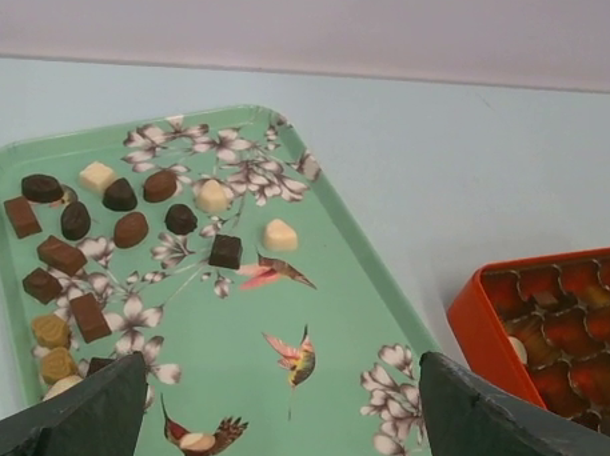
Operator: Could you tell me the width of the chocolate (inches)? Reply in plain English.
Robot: For the chocolate, the width is 1.1 inches.
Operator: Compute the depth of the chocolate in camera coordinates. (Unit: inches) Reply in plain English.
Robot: The distance between the lens and the chocolate is 17.8 inches.
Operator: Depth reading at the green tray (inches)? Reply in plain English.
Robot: The green tray sits 17.5 inches from the camera.
